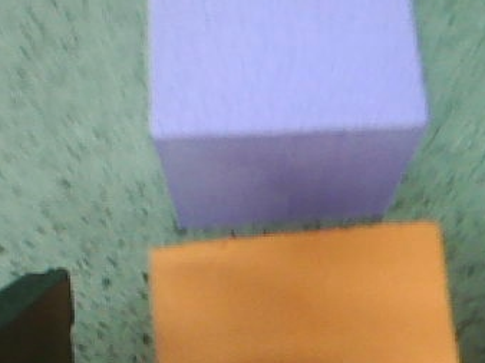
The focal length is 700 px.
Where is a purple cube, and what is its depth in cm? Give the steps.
Pixel: (289, 112)
Edge pixels: (151, 64), (418, 60)
Size in the image = √((418 - 151)² + (64 - 60)²) = 267 px
Physical size ≈ 6.0 cm
Depth = focal length × physical size / size in the image = 700 × 6.0 / 267 = 15.7 cm
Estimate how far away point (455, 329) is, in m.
0.197
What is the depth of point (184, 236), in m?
0.202
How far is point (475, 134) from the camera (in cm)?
22.2
